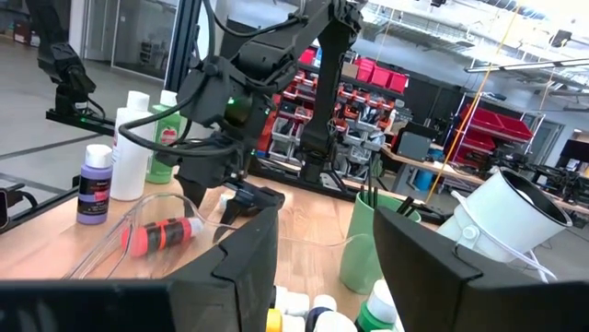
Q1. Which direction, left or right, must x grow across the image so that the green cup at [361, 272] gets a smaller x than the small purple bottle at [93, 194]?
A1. left

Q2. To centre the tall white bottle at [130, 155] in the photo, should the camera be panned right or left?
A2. left

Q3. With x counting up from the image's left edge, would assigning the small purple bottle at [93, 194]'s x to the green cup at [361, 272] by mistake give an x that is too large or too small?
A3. too small

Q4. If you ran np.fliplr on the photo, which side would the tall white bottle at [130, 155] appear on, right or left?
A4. right

